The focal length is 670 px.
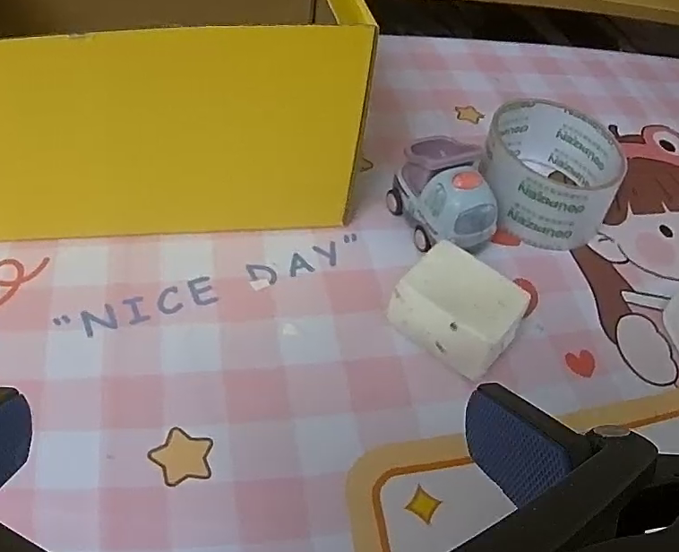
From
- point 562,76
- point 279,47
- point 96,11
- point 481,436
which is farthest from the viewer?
point 562,76

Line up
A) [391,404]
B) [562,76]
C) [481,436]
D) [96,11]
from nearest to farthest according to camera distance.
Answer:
[481,436] → [391,404] → [96,11] → [562,76]

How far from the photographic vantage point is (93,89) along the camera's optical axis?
25.7cm

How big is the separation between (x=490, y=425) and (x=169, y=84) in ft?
0.654

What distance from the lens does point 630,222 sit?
388 millimetres

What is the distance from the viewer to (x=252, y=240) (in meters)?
0.338

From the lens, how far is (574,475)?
0.087 metres

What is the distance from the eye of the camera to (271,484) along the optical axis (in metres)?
0.254

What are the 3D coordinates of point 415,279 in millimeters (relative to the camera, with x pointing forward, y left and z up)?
(296, -34, -2)

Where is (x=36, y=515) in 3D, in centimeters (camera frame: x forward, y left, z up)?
(22.7, 11.4, -9.5)

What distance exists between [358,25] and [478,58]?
10.38 inches

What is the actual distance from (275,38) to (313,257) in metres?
0.117

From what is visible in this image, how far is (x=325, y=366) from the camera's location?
0.294 m

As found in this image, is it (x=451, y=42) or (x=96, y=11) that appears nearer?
(x=96, y=11)

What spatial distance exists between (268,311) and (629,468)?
0.772 ft

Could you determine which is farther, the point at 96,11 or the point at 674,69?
the point at 674,69

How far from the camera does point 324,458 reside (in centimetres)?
26.5

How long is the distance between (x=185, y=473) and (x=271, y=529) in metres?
0.041

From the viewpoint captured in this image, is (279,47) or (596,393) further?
(596,393)

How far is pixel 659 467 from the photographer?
3.59 inches

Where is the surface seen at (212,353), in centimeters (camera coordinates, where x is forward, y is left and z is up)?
(29.1, 5.5, -3.5)

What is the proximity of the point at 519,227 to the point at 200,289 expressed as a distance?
174 millimetres

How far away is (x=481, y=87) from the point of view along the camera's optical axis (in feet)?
1.534
